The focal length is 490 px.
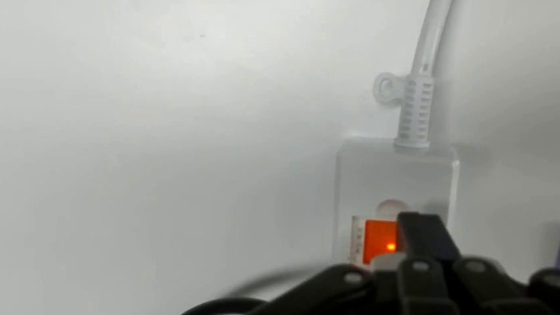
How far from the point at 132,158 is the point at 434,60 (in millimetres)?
153

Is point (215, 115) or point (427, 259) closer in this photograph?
point (427, 259)

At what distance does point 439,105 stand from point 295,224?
89mm

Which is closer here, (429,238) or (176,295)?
(429,238)

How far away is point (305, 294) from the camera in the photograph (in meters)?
0.111

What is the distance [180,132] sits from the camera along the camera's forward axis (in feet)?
0.800

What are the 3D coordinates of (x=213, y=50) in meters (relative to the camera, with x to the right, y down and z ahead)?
(-0.030, -0.049, 0.233)

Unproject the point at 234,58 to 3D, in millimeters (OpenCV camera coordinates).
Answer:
(-20, -45, 231)

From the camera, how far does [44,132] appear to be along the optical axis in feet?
0.854

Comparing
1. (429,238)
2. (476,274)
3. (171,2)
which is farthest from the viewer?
(171,2)

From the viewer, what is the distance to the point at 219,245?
25.0cm

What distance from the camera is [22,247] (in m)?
0.276

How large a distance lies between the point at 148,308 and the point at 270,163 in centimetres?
10.7

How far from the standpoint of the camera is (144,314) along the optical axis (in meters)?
0.268

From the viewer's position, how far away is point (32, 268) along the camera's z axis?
10.92 inches

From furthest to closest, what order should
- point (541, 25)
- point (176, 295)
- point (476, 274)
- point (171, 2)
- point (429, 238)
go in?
1. point (176, 295)
2. point (171, 2)
3. point (541, 25)
4. point (429, 238)
5. point (476, 274)

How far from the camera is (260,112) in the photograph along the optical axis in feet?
0.764

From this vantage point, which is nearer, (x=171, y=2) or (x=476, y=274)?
(x=476, y=274)

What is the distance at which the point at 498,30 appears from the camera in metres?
0.203

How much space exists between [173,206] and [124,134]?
0.042 m

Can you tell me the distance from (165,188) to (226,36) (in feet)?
0.265

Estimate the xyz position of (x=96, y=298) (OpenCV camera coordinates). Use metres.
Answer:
(-0.099, 0.077, 0.272)

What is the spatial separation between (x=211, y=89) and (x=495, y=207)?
0.144 m
